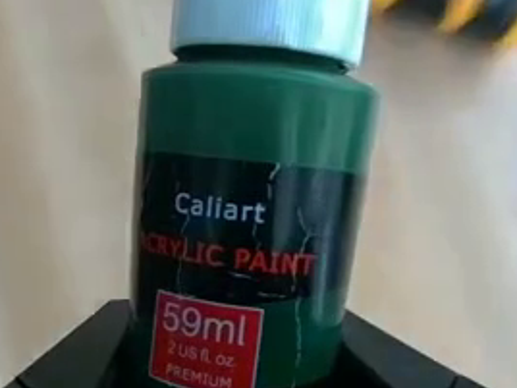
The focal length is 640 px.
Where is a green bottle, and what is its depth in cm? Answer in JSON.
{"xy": [259, 120], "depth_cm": 7.6}
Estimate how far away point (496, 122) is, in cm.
27.0
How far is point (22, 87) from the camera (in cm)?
24.8
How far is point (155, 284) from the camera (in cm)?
8.3
